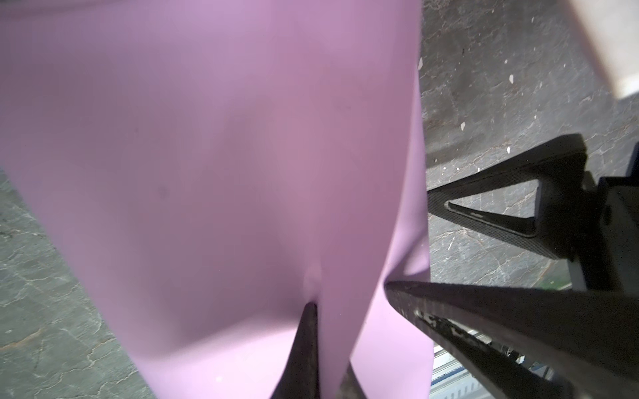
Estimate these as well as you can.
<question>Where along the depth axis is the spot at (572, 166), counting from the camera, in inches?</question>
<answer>4.3</answer>
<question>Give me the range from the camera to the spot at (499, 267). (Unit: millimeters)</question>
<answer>253</answer>
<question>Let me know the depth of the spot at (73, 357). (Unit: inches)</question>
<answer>6.4</answer>
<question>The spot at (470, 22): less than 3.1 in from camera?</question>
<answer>No</answer>
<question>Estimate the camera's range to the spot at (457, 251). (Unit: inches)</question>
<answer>8.9</answer>
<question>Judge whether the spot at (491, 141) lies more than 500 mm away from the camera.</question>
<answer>No</answer>
